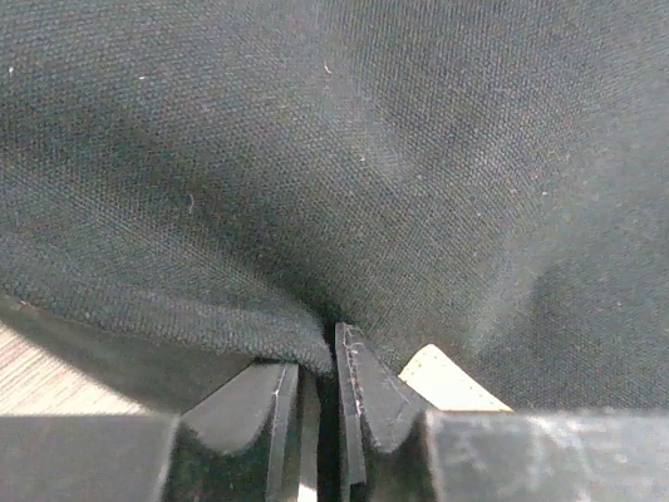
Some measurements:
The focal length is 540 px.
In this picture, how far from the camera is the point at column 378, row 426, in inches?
Roughly 3.0 inches.
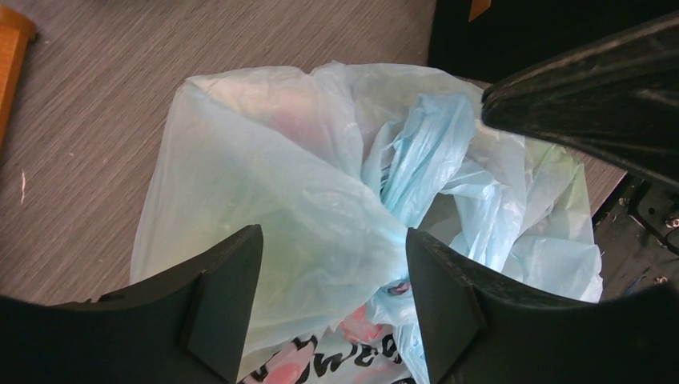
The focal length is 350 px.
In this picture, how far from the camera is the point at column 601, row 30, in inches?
Roughly 9.4 inches.
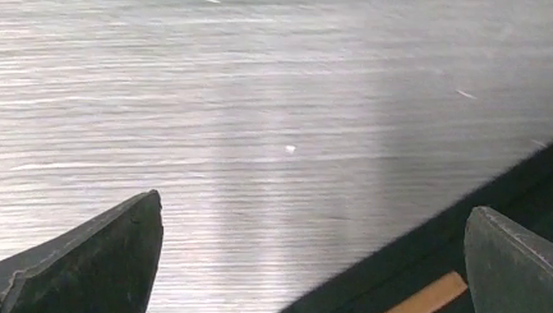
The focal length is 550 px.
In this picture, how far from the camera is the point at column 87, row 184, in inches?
Roughly 11.8 inches.
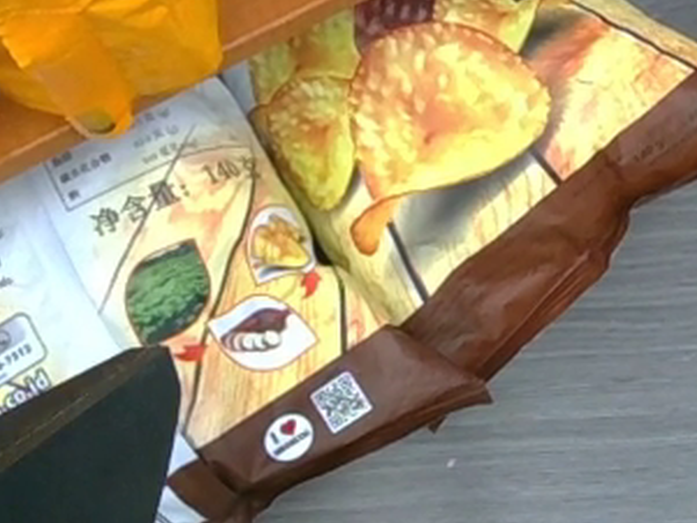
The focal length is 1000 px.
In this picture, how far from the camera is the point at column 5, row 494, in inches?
Roughly 4.0 inches.
